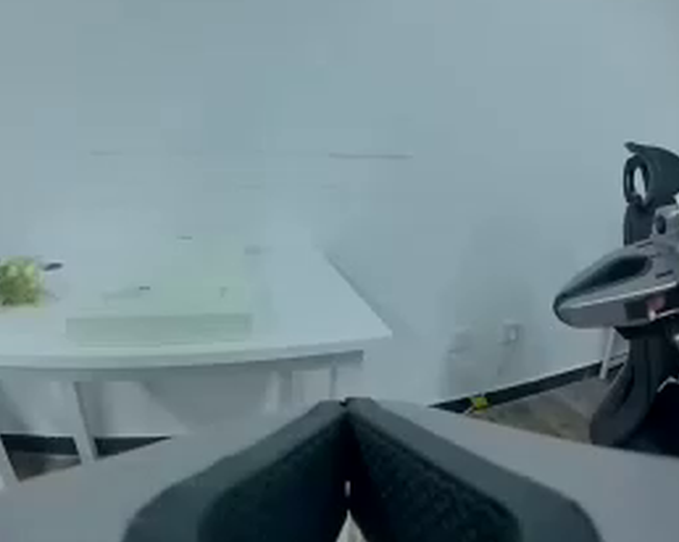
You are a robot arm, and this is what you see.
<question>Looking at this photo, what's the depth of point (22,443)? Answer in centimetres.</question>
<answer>123.9</answer>
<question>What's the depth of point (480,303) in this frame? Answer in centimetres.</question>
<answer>156.5</answer>
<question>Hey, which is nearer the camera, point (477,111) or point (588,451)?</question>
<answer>point (588,451)</answer>
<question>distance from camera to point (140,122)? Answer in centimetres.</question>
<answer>103.1</answer>
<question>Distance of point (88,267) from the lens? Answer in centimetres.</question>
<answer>99.7</answer>
